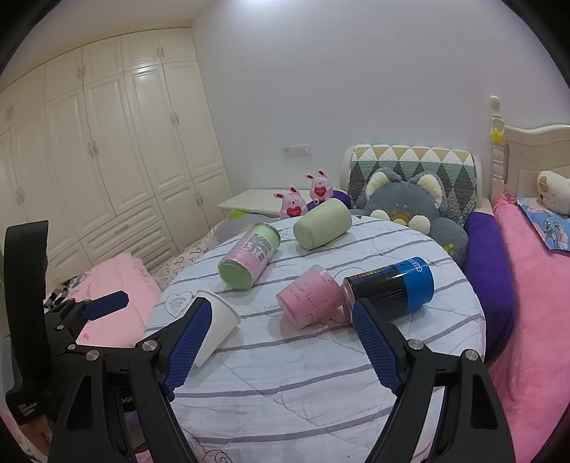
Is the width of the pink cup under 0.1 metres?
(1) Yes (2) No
1
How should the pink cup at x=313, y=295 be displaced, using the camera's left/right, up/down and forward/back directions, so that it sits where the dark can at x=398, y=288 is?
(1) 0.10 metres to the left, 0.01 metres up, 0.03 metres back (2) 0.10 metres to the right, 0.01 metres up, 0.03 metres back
2
